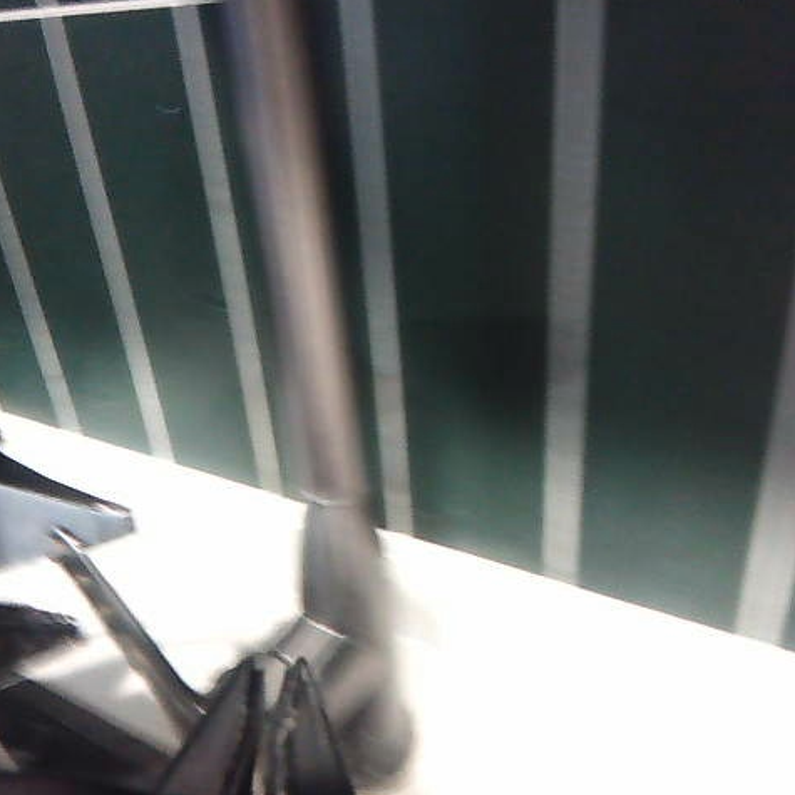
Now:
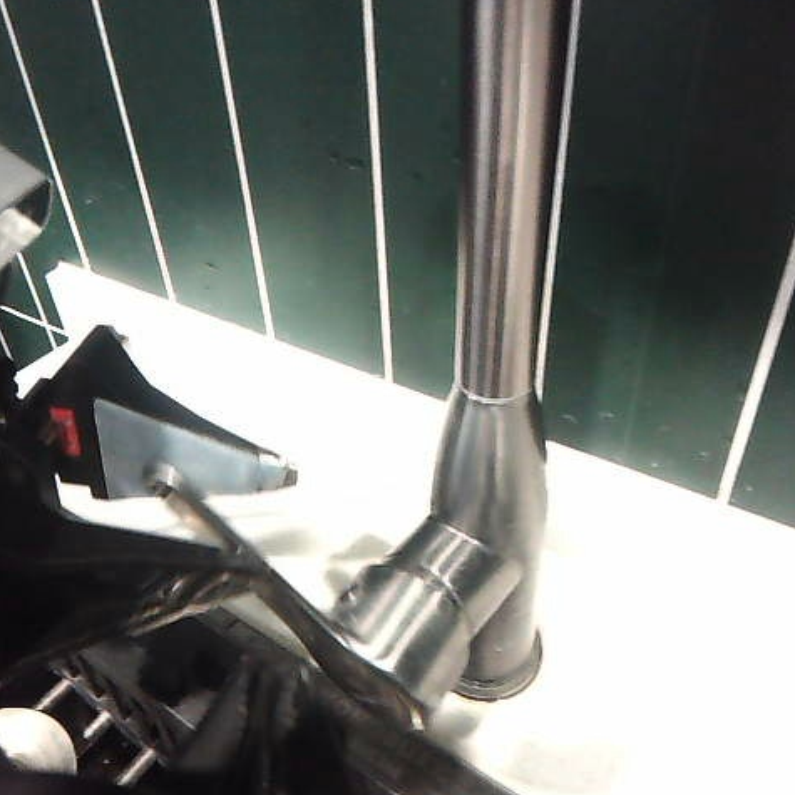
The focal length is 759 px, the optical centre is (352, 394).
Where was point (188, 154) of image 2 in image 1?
[80, 302]
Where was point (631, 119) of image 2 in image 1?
[433, 262]
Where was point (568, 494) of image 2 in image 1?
[439, 587]
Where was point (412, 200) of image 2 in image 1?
[271, 333]
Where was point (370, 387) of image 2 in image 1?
[258, 500]
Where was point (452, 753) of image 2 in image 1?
out of view
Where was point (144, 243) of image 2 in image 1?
[48, 382]
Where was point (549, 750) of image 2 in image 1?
out of view
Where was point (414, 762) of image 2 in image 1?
out of view
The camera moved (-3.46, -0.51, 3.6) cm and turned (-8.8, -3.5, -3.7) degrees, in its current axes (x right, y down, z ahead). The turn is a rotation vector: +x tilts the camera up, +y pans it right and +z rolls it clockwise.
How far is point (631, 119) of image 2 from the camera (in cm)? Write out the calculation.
In image 1: (433, 262)
Lens distortion: small
Without the rotation = (433, 262) rotated by (8.8, 3.5, 3.7) degrees = (497, 143)
Disparity in x = 497 - 631 = -134 px
Pixels from centre = 497 - 352 = 145 px
Depth = (focal length * move right - pixels from centre * move ahead) / disparity = (759 * (-3.46) - 145 * 3.6) / (-134) = (-2626.14 - 522) / (-134) = -3148.14 / (-134) = 23.5 cm
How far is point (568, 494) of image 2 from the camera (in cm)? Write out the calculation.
In image 1: (439, 587)
Lens distortion: small
Without the rotation = (439, 587) rotated by (8.8, 3.5, 3.7) degrees = (475, 474)
Disparity in x = 475 - 568 = -93 px
Pixels from centre = 475 - 352 = 123 px
Depth = (focal length * move right - pixels from centre * move ahead) / disparity = (759 * (-3.46) - 123 * 3.6) / (-93) = (-2626.14 - 442.8) / (-93) = -3068.94 / (-93) = 33.0 cm
